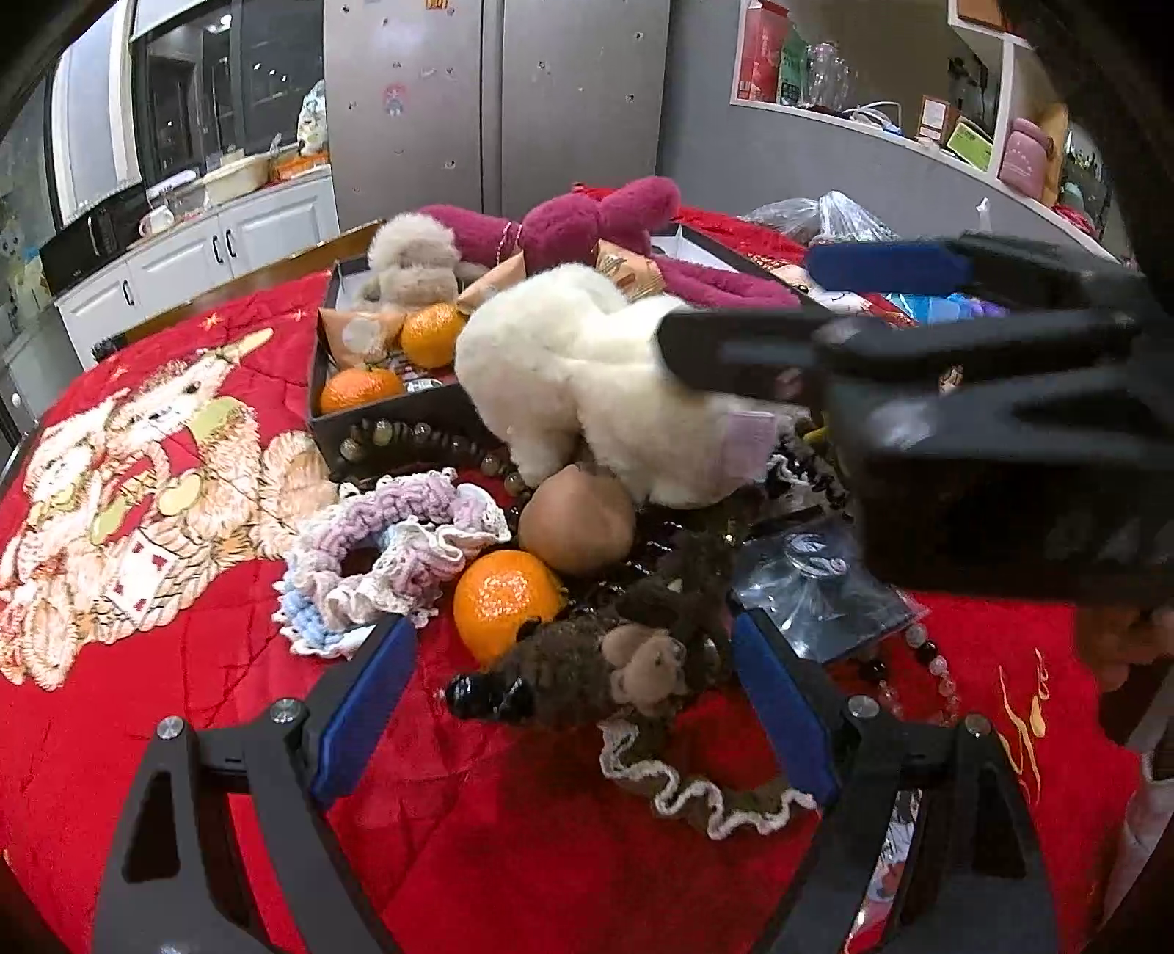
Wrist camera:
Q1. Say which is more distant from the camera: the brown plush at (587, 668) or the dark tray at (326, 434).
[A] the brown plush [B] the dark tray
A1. [B]

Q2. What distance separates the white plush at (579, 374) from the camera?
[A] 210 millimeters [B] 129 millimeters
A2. [B]

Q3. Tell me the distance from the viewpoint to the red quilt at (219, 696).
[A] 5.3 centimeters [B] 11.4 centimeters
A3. [B]

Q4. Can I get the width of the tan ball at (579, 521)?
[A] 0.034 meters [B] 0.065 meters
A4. [A]

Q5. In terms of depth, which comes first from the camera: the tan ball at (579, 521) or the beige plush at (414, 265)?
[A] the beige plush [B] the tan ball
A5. [B]

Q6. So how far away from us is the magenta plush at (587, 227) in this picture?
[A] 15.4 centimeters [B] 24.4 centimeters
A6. [B]

